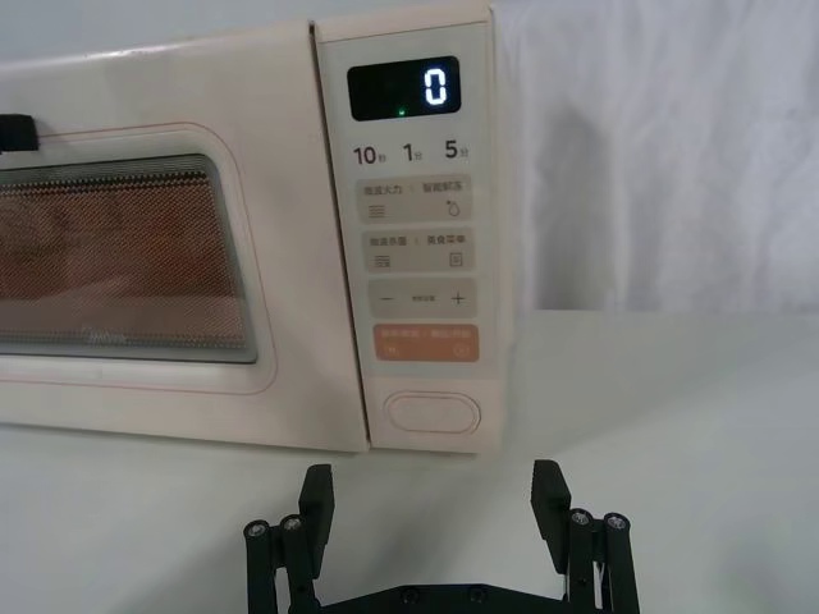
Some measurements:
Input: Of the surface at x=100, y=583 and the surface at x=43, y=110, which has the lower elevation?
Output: surface at x=100, y=583
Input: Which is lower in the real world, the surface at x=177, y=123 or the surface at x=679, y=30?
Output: surface at x=177, y=123
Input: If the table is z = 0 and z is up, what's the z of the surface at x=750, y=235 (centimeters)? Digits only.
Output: 5.1
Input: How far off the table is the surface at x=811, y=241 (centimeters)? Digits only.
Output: 4.4
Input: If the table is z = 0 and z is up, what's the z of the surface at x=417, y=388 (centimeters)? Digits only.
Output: 5.9
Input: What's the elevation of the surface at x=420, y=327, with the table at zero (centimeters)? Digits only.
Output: 9.8
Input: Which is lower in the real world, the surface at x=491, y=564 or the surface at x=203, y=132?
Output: surface at x=491, y=564
